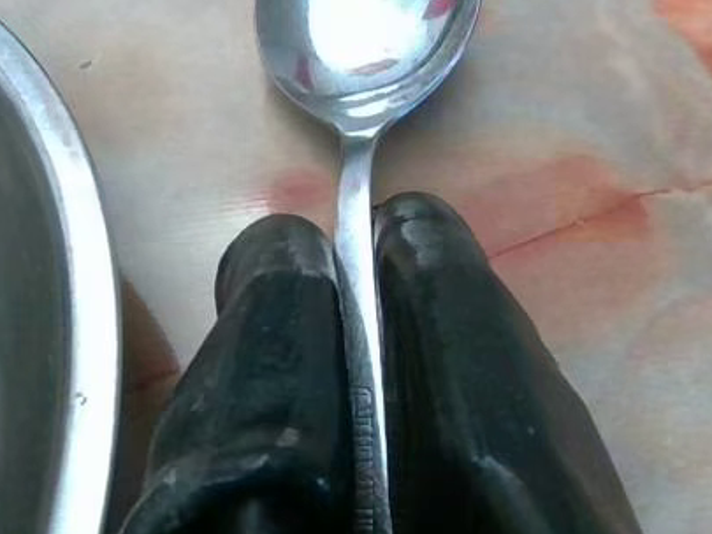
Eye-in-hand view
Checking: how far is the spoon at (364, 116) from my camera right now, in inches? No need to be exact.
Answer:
That's 5 inches.
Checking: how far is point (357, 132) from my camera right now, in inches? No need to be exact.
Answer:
That's 5 inches.
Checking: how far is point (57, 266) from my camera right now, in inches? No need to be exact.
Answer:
That's 3 inches.
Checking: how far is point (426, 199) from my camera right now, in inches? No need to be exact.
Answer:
That's 4 inches.
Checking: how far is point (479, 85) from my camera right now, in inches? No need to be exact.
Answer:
That's 5 inches.
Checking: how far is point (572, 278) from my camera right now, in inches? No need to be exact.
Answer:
That's 4 inches.
